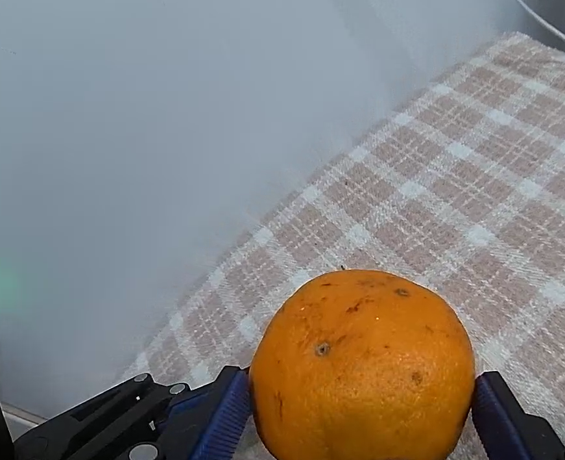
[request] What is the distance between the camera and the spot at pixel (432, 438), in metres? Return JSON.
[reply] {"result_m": 0.088}
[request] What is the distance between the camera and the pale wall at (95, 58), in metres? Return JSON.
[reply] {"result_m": 0.172}
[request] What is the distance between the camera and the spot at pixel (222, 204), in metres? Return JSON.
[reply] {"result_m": 0.248}
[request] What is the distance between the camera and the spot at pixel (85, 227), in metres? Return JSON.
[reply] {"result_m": 0.213}
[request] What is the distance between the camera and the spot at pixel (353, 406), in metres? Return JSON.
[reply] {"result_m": 0.090}
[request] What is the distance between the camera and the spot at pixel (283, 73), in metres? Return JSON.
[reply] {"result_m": 0.223}
